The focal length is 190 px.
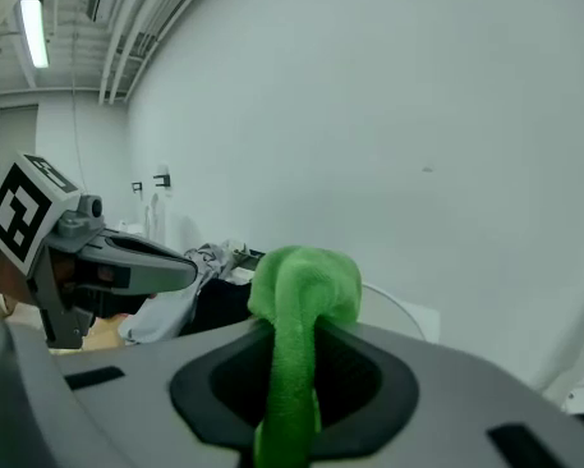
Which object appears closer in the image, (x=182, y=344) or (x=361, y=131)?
(x=182, y=344)

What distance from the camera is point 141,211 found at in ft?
7.214

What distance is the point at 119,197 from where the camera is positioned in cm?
248.1

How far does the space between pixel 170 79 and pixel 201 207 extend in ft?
3.902

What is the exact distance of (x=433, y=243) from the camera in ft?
1.404

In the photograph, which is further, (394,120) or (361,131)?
(361,131)

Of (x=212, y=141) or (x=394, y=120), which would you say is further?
(x=212, y=141)

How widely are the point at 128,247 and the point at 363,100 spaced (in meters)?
0.608

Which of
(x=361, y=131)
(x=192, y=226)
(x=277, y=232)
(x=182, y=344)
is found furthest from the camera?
(x=192, y=226)

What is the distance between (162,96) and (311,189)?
172.3 cm

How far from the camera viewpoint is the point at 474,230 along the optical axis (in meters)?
0.358

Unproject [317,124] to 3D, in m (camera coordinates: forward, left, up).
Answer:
(0.556, -0.080, 0.347)

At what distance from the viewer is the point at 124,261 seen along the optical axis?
0.128m

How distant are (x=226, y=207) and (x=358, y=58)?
2.721 ft

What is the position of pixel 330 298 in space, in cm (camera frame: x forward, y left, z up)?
(10.7, -2.2, -3.7)

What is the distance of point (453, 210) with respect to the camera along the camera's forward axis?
0.384 m

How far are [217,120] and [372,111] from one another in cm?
77.5

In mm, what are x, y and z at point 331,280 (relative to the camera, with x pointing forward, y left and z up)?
(109, -23, -27)

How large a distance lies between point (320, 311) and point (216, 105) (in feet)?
3.632

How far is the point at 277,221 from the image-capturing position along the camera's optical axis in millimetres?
747

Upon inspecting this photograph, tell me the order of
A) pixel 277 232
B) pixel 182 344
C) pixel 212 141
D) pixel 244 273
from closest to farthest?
pixel 182 344 → pixel 244 273 → pixel 277 232 → pixel 212 141

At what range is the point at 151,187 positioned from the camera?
1734mm

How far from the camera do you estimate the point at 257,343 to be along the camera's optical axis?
0.266ft
